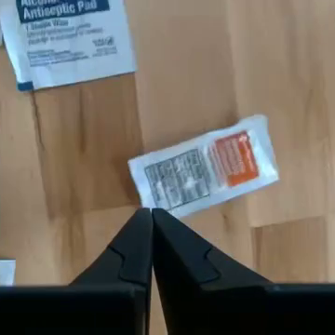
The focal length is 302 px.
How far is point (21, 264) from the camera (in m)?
0.126
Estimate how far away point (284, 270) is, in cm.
14.1
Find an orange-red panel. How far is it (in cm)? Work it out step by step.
Pixel: (237, 158)
Edge pixels: (229, 135), (243, 183)
Apparent span = √((243 - 229)² + (183 - 135)²) = 50 px
Physical span ≈ 2.2 cm
Distance = focal length × physical span / apparent span = 302 × 2.2 / 50 = 13.3 cm
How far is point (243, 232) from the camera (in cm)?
13.7
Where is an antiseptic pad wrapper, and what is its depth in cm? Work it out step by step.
Pixel: (66, 36)
Edge pixels: (6, 47), (127, 27)
Apparent span = √((127 - 6)² + (47 - 27)²) = 123 px
Physical span ≈ 5.0 cm
Distance = focal length × physical span / apparent span = 302 × 5.0 / 123 = 12.3 cm
